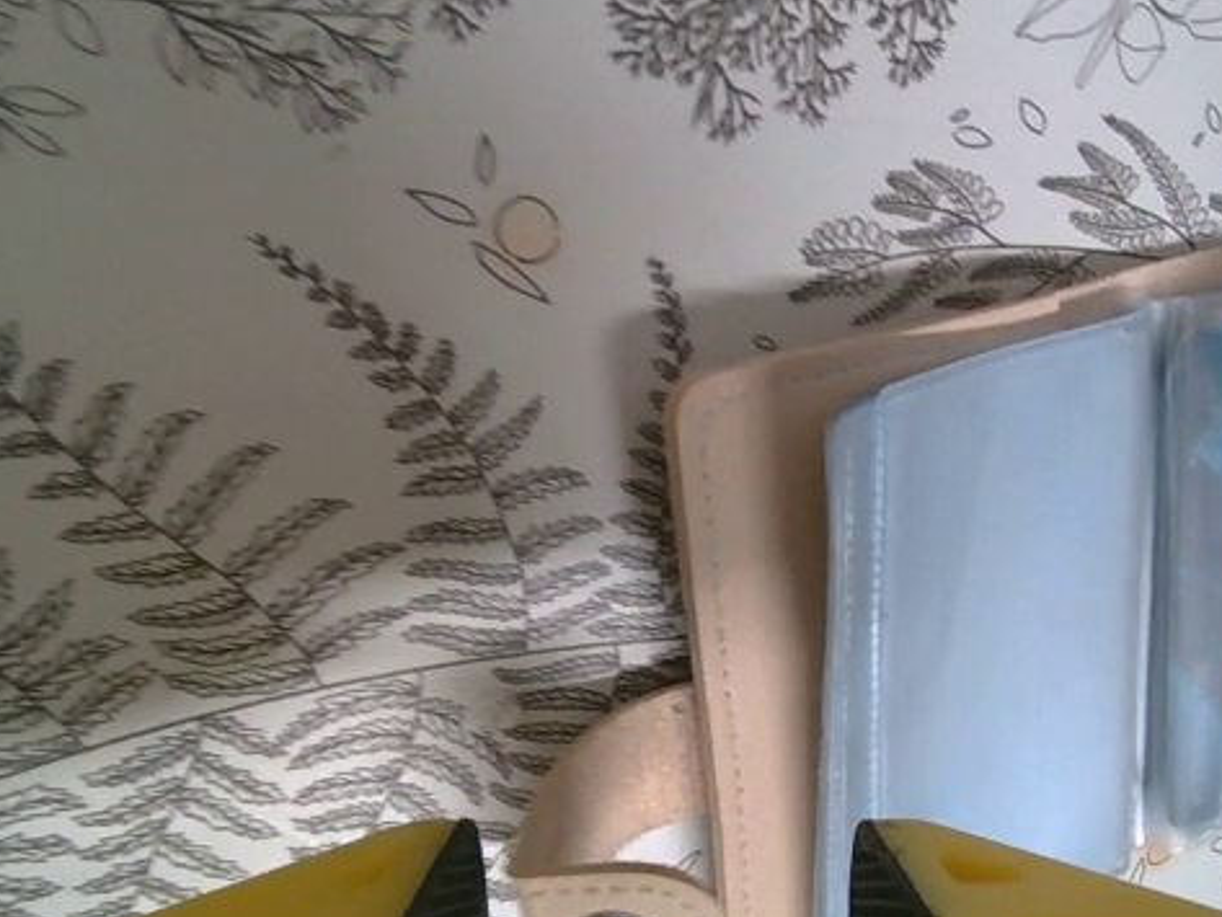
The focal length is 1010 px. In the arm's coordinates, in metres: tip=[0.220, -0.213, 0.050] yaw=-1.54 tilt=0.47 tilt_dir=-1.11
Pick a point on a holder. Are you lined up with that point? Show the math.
Holder: at (758, 652)
Going straight down, the gripper lands at: (538, 700)
Error right in the image: about 0.028 m
Error up in the image: about 0.004 m
Image right, in the arm's axes = (cos(yaw), sin(yaw)) = (cos(-1.54), sin(-1.54)) = (0.031, -1.000)
Image up, in the arm's axes = (-sin(yaw), cos(yaw)) = (1.000, 0.031)
Move = error right * image right + error up * image up = 0.028 * (0.031, -1.000) + 0.004 * (1.000, 0.031) = (0.005, -0.028) m
Target = tip + move = (0.220, -0.213) + (0.005, -0.028) = (0.225, -0.241) m
Length of the move = sqrt(0.005^2 + (-0.028)^2) = 0.028 m
Lined up (within 0.02 m)? 0.028 >= 0.02, so no
